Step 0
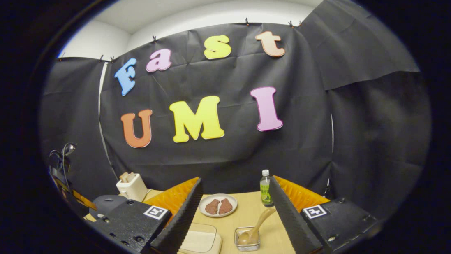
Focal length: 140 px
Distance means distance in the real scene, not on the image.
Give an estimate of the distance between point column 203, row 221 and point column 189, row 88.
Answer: I'd say 90.0 cm.
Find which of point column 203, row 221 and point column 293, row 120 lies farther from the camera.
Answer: The more distant is point column 293, row 120.
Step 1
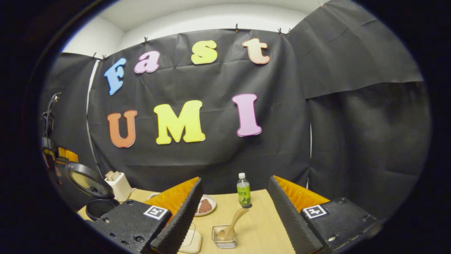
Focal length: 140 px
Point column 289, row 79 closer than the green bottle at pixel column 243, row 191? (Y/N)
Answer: N
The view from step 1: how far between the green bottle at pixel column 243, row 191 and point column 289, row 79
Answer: Approximately 90.3 cm.
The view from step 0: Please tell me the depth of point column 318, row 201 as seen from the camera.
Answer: About 7.1 cm from the camera.
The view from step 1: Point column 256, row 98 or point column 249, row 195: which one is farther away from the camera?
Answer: Point column 256, row 98 is the more distant one.
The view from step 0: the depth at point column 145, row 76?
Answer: 83.3 cm from the camera.
